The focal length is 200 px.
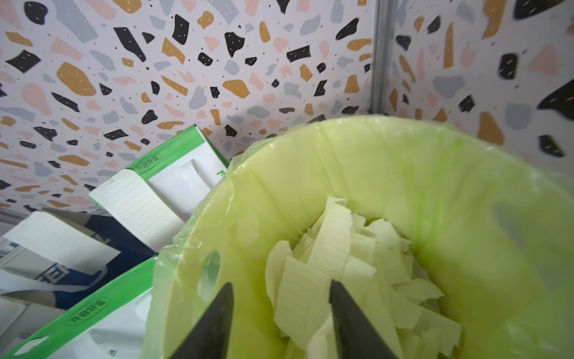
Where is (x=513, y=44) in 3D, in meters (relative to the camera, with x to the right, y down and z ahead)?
(0.249, -0.135, 0.217)

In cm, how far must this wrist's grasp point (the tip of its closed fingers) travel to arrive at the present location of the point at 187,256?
10.2

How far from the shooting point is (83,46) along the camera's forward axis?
1.210ft

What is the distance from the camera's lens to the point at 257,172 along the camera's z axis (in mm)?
200

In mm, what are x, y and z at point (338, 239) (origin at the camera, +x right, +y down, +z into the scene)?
(74, 76, 269)

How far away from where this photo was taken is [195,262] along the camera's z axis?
16.8 centimetres

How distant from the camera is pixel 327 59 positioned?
45.8cm

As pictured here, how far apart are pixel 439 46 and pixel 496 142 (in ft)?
0.52

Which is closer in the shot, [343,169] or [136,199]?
[343,169]

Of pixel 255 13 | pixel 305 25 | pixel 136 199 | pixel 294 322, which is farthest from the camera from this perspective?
pixel 305 25

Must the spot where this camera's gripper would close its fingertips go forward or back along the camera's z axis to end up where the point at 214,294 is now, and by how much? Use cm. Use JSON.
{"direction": "forward", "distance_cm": 9.0}

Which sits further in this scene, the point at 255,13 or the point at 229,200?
the point at 255,13

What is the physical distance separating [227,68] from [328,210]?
361 mm

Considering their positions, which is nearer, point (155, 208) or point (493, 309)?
point (493, 309)

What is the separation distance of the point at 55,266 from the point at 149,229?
0.671ft

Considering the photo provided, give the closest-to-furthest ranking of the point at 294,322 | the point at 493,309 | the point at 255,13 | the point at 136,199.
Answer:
the point at 493,309
the point at 294,322
the point at 136,199
the point at 255,13

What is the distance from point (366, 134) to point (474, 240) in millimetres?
127

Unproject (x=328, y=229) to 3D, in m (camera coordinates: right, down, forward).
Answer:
(0.062, 0.066, 0.274)

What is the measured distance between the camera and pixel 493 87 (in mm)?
254

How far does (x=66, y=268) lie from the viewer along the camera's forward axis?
379 millimetres

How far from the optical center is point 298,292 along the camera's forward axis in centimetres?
26.1

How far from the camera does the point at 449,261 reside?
219 mm

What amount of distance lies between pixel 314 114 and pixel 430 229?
1.367 feet

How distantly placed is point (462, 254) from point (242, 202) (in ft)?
0.73

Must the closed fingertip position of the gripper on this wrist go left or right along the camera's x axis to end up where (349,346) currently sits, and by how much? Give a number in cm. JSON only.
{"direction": "right", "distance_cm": 2.3}

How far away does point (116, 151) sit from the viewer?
1.831ft

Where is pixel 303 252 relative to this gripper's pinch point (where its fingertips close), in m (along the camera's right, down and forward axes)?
(0.029, 0.051, 0.198)
